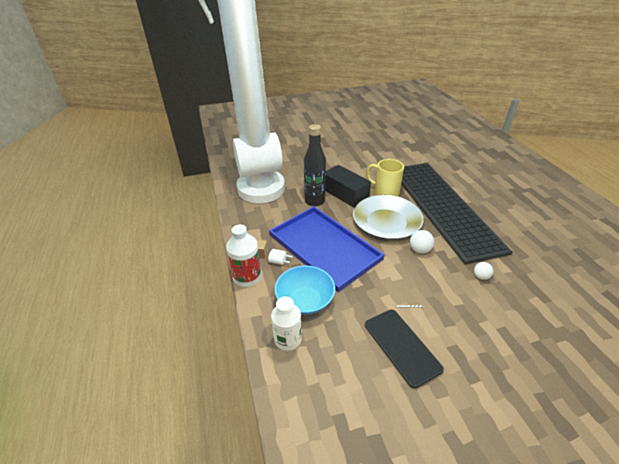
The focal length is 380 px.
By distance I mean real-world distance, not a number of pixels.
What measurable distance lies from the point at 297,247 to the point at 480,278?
1.436 ft

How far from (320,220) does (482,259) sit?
16.48 inches

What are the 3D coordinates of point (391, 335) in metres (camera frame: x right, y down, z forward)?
(0.165, 0.206, 0.749)

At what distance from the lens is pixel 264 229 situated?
1.009 meters

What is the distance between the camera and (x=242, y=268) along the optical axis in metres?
0.817

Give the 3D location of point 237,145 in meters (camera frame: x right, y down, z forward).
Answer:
(-0.194, -0.231, 1.006)

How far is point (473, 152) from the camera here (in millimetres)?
1305

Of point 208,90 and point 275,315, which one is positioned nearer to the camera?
point 275,315

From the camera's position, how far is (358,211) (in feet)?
3.393

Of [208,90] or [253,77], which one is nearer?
[253,77]

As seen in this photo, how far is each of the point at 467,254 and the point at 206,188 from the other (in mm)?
2267

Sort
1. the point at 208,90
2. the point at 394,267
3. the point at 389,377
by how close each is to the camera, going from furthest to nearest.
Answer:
the point at 208,90, the point at 394,267, the point at 389,377

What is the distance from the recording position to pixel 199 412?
157.5cm

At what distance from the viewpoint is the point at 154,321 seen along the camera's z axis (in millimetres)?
1922

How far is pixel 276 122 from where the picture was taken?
149.9 cm

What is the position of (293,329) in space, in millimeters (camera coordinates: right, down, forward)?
(-29, 180, 694)

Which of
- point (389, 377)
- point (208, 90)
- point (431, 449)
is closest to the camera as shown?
point (431, 449)

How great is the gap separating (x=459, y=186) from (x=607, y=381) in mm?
629

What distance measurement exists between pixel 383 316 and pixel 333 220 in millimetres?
320

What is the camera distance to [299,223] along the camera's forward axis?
1.020 m

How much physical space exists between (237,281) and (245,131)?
0.401 m

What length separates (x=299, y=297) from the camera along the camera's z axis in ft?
2.718
